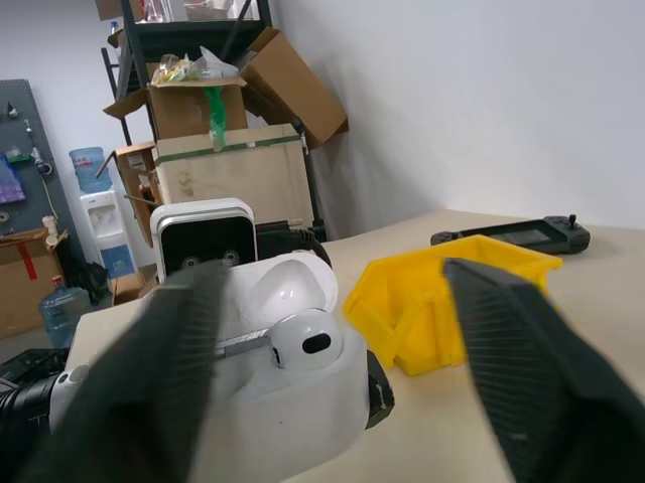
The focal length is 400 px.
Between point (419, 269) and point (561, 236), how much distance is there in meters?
0.281

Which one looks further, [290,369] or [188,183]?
[188,183]

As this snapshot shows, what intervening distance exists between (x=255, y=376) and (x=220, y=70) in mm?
1117

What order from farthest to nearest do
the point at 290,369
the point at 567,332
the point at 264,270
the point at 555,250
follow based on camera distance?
the point at 555,250, the point at 264,270, the point at 290,369, the point at 567,332

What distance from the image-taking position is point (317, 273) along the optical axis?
158mm

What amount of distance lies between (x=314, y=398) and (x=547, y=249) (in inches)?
23.43

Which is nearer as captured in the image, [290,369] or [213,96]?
[290,369]

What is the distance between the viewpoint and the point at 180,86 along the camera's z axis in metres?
0.992

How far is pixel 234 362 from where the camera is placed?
97 millimetres

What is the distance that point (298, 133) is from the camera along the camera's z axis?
1159mm

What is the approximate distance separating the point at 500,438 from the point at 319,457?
0.042 metres

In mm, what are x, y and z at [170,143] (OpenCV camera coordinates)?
(-382, -255, 1037)

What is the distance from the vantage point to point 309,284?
5.92 inches

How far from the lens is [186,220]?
19.1 centimetres

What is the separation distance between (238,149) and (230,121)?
0.082m

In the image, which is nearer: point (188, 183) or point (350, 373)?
point (350, 373)

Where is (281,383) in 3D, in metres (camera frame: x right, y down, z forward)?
(-0.008, 0.032, 0.089)

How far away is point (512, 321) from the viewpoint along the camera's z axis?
0.071 meters

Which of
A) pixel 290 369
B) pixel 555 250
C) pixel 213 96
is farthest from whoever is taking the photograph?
pixel 213 96

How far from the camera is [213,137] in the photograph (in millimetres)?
1068

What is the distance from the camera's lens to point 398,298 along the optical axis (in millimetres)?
451

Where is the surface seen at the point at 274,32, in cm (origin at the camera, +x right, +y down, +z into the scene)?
(-12.3, -60.8, 115.4)

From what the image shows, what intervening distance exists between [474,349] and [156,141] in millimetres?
1088
